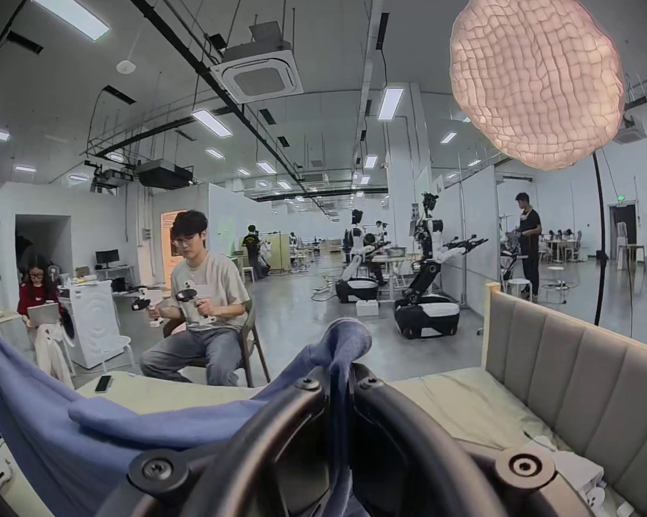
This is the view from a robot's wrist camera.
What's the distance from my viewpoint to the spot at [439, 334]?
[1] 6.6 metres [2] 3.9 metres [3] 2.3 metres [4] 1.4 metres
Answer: 3
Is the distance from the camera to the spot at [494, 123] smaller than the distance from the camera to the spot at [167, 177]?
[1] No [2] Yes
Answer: 2
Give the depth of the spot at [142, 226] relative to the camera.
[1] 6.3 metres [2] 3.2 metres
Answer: 1
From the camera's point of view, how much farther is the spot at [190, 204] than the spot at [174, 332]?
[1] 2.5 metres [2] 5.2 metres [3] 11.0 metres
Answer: 2
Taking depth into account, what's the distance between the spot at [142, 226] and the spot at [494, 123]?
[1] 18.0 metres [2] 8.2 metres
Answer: 2
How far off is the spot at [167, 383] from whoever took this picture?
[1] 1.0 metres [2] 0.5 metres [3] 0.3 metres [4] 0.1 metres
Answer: 1
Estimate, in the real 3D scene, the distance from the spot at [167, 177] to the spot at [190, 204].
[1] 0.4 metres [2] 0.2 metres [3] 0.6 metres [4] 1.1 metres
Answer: 4
